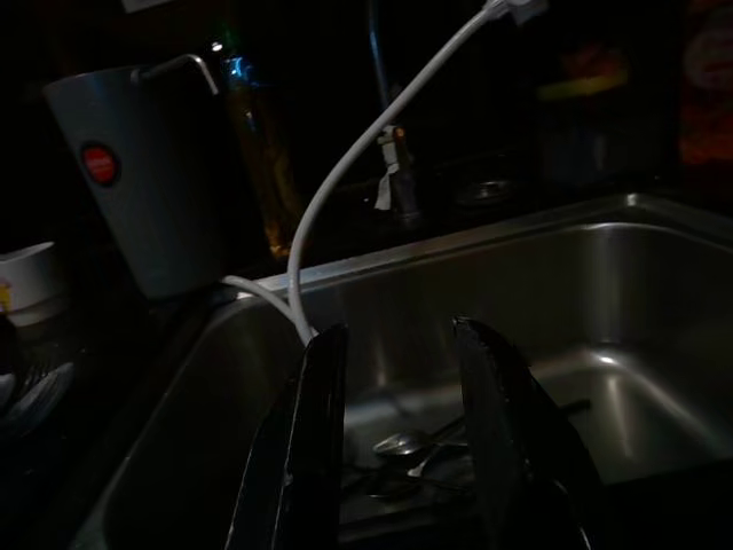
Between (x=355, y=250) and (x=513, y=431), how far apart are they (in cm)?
50.2

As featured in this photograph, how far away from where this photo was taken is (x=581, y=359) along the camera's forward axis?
1.818 ft

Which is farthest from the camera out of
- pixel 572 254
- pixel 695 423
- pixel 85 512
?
pixel 572 254

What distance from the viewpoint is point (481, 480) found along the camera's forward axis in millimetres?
83

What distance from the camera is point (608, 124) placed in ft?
1.758

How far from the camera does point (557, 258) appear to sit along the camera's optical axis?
0.531 metres

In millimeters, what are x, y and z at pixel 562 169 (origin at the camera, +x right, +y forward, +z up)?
(246, 573, 114)

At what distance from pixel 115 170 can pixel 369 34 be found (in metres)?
0.308

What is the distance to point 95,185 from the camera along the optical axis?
0.499 metres

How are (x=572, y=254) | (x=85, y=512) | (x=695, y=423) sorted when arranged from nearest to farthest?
1. (x=85, y=512)
2. (x=695, y=423)
3. (x=572, y=254)

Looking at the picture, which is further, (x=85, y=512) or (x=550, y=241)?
(x=550, y=241)

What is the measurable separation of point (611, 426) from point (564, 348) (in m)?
0.104

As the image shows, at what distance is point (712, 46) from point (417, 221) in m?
0.351

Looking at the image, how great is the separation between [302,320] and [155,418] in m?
0.139

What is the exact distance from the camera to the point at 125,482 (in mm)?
310

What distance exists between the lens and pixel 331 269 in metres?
0.555

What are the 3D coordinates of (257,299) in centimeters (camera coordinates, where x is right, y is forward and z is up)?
(-12.4, 54.6, -4.4)

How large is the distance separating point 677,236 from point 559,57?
24.6 centimetres

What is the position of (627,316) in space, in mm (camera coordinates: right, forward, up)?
(295, 517, -62)

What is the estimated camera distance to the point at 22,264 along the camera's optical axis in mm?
547

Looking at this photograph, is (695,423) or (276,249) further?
(276,249)

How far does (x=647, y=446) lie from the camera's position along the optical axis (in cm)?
45.1

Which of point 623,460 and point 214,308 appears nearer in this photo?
point 623,460
